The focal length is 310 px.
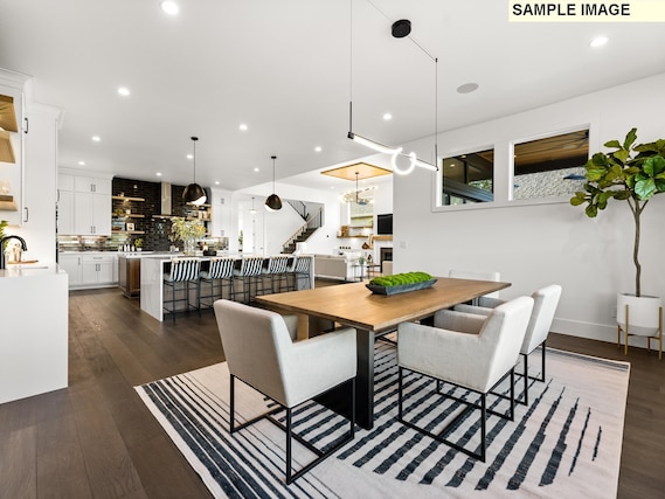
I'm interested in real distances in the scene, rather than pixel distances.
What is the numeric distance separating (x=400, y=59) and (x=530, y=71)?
138cm

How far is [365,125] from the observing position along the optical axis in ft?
15.0

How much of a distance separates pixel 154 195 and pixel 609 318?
9.46 metres

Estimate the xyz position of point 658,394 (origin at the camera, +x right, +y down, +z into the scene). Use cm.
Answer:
(238, 106, 243)

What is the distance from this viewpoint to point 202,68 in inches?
119

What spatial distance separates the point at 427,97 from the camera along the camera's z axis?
3767 mm

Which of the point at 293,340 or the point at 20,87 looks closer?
the point at 293,340

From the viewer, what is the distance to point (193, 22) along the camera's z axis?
2.39 m

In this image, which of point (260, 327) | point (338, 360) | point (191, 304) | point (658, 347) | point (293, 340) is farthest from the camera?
point (191, 304)

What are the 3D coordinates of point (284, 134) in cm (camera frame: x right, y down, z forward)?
(-78, -183, 499)

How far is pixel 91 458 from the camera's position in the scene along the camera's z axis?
1548 mm

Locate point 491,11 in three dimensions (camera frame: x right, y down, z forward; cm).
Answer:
(117, -177, 240)

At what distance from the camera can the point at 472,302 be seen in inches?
123

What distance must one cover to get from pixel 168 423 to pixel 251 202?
9507mm

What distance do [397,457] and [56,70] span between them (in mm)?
4353

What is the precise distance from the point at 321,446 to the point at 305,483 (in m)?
0.27

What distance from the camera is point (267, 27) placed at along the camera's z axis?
8.16ft

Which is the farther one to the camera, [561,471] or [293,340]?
[293,340]

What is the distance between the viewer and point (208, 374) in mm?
2621

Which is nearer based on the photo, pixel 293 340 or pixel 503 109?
pixel 293 340

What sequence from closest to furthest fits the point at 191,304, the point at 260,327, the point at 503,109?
the point at 260,327 → the point at 503,109 → the point at 191,304

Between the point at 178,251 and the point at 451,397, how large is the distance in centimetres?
798

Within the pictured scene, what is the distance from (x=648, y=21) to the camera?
2580 millimetres
